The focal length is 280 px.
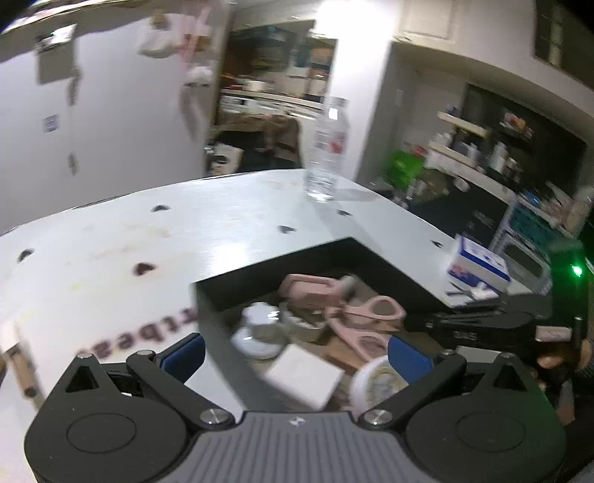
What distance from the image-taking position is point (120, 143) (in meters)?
0.796

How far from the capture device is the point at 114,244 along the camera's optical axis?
332 mm

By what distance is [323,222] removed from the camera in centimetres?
49.2

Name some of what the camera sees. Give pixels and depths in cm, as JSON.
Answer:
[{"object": "box", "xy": [371, 256], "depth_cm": 30.4}, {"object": "pink curler", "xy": [368, 316], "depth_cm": 26.1}]

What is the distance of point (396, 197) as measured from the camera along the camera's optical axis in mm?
1854

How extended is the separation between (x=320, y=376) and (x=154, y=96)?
1074 millimetres

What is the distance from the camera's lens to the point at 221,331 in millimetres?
178

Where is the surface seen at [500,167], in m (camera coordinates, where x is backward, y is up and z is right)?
(-1.150, 0.578, 1.129)

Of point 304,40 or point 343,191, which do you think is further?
point 304,40

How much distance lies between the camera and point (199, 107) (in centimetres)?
92.8

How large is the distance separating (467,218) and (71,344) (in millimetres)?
1721

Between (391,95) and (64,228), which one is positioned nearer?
(64,228)

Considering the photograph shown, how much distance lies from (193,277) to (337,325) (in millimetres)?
176

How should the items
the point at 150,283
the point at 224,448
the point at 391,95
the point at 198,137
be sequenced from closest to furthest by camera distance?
the point at 224,448 → the point at 150,283 → the point at 198,137 → the point at 391,95

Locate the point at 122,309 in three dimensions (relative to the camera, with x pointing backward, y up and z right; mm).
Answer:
(-250, -40, -184)

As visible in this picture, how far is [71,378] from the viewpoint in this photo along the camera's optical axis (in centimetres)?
6.4

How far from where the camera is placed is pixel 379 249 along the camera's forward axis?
0.455 meters

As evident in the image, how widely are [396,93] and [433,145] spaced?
0.491m
